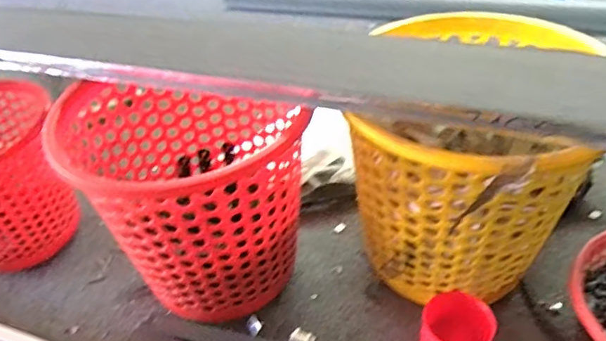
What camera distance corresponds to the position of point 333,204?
2.332 ft

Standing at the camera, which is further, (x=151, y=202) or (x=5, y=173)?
(x=5, y=173)

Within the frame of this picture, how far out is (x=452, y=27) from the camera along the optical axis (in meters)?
0.565

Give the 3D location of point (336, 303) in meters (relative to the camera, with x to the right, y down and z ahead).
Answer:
(0.039, 0.155, 0.583)

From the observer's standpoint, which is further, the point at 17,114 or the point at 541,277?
the point at 17,114

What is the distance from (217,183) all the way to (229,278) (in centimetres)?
14.0

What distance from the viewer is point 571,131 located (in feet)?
1.228

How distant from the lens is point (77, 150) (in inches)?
19.54

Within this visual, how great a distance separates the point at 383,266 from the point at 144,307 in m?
0.291

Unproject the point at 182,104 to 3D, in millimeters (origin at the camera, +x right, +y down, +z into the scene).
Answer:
(-148, -80, 607)

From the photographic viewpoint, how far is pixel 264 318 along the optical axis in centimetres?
57.0

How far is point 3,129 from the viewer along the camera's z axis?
70.7 cm

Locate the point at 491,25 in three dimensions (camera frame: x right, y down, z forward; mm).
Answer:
(200, -154, 554)

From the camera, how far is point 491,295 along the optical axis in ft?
1.746

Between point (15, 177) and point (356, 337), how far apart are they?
426 mm

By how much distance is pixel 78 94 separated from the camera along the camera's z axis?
51.2 centimetres

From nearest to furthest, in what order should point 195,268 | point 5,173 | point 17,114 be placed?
point 195,268
point 5,173
point 17,114

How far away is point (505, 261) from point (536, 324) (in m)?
0.109

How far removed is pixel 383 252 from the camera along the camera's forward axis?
539 mm

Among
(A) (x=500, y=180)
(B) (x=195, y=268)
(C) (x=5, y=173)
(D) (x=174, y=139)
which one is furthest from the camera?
(D) (x=174, y=139)

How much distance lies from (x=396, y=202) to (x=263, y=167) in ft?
0.436

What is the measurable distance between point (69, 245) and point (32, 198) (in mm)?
113

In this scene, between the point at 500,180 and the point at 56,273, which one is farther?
the point at 56,273
